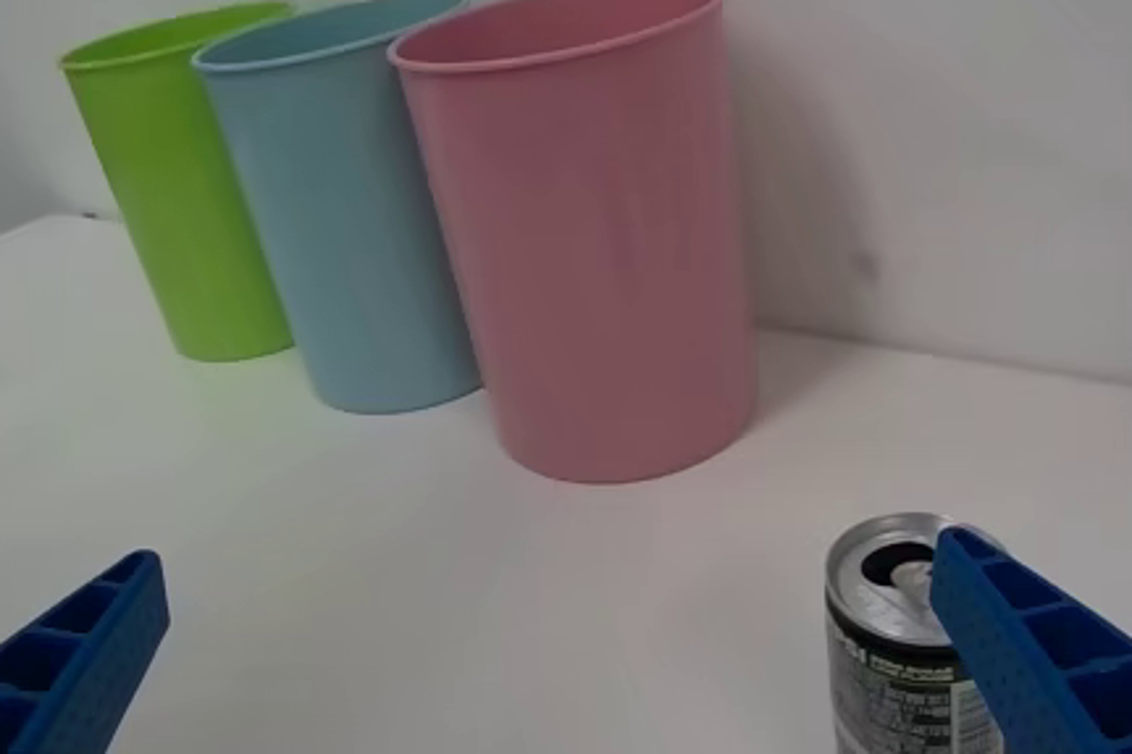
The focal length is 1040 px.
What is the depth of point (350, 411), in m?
0.63
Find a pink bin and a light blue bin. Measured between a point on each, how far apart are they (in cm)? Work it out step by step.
Pink bin: pixel (587, 185), depth ≈ 45.1 cm
Light blue bin: pixel (329, 161), depth ≈ 55.1 cm
Gap across the image ≈ 13.5 cm
Depth gap = 55.1 - 45.1 = 10.0 cm
Straight-line distance = √(gap across the image² + depth gap²) = √(13.5² + 10.0²) = 16.8 cm
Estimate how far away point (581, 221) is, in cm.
45.9
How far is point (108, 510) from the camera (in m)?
0.58
